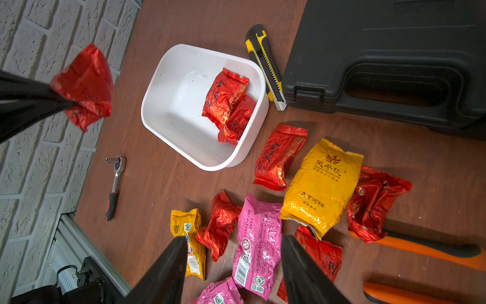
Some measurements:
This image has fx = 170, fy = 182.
hand lined up w/ the loose tea bags at (321,184) to within 4.6 cm? Reply YES or NO. -> NO
How far forward of the tool tip is the loose tea bags at (321,184), along the tool axis? -> 10.4 cm
